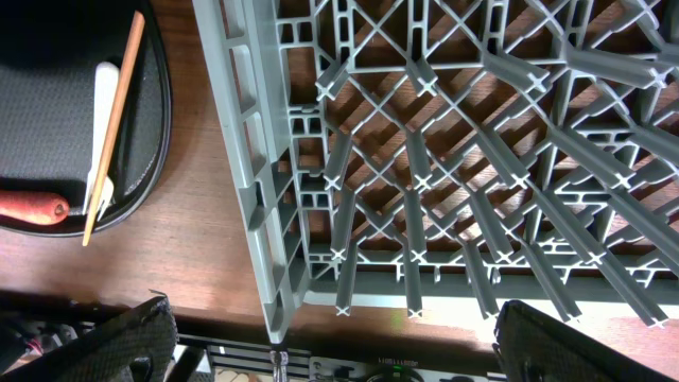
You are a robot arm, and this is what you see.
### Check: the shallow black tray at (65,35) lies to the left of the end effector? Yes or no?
Yes

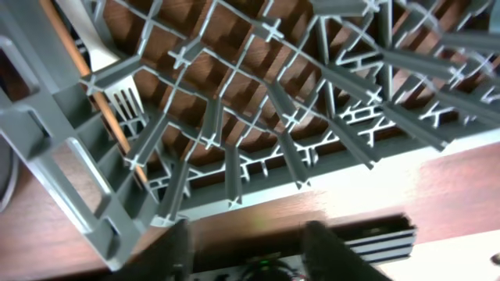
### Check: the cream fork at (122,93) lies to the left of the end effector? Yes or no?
Yes

